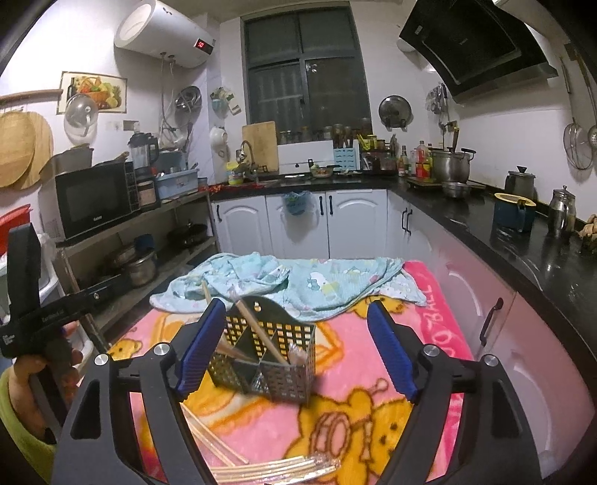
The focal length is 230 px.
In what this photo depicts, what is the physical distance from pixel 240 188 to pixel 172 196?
0.484 m

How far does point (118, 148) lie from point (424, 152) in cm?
208.9

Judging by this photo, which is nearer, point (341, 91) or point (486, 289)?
point (486, 289)

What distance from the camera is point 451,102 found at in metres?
1.117

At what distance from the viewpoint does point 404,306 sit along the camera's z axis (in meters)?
0.480

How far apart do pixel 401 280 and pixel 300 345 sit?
392mm

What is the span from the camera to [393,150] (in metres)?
1.684

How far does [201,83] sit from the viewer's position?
1.511m

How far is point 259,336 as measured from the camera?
294 millimetres

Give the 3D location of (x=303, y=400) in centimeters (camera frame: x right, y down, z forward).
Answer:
(1.1, 23.6, 29.1)

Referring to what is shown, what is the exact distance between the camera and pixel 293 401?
30.0 centimetres

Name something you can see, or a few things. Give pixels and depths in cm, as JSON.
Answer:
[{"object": "basket", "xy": [265, 358], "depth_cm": 28.5}, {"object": "counter", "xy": [485, 224], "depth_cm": 46.7}]

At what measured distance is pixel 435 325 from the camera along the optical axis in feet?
1.310

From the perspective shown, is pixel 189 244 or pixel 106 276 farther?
pixel 189 244

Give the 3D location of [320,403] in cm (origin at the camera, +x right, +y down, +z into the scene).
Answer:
(3.7, 24.8, 29.4)

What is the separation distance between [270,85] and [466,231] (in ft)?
7.276

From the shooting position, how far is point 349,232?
1.529 metres

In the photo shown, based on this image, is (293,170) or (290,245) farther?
(293,170)
